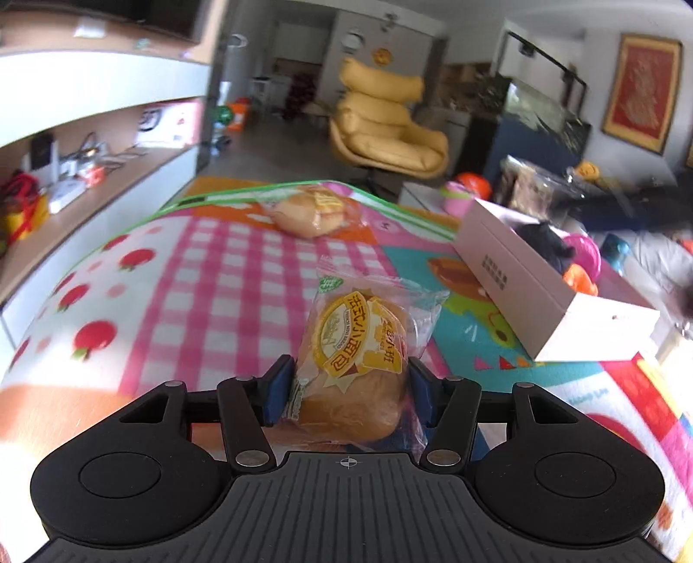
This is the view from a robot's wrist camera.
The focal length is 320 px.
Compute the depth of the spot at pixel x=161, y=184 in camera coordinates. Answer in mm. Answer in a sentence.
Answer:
Seen from the camera, the spot at pixel x=161, y=184 lies at a depth of 1344 mm.
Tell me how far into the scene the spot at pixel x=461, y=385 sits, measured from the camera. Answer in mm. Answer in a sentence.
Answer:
The spot at pixel x=461, y=385 has a depth from the camera of 95 mm.
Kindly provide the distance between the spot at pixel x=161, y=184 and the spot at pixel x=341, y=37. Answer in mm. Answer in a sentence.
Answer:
The direct distance between the spot at pixel x=161, y=184 and the spot at pixel x=341, y=37 works out to 4704 mm.
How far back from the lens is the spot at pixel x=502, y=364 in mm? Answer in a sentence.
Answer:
Measured from the camera, the spot at pixel x=502, y=364 is 218 mm away.
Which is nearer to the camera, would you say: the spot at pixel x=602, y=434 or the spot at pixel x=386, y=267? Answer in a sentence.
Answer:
Between the spot at pixel x=386, y=267 and the spot at pixel x=602, y=434, the nearer to the camera turns out to be the spot at pixel x=602, y=434.
